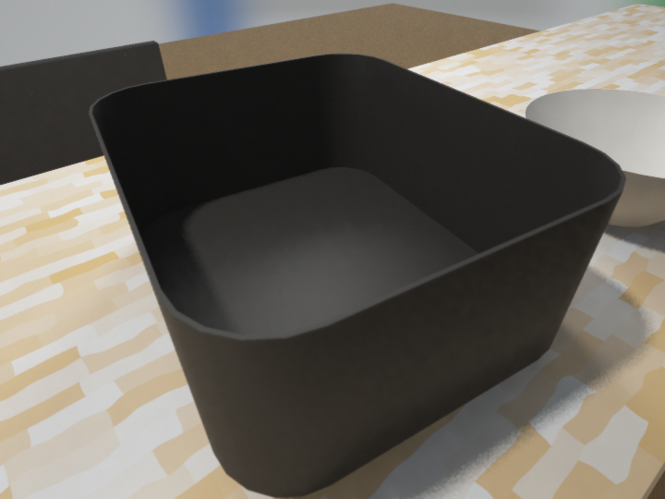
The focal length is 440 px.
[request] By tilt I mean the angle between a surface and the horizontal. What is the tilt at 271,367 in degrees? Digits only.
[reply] 90
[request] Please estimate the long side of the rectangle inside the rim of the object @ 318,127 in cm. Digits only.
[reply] 29.8
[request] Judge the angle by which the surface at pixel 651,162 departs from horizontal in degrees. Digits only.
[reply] 52
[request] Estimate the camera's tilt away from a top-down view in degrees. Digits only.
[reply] 52
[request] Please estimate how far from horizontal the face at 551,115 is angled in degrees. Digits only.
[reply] 57
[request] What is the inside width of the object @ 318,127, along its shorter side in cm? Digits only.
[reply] 24.8
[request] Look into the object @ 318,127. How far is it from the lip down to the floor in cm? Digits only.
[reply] 12.1
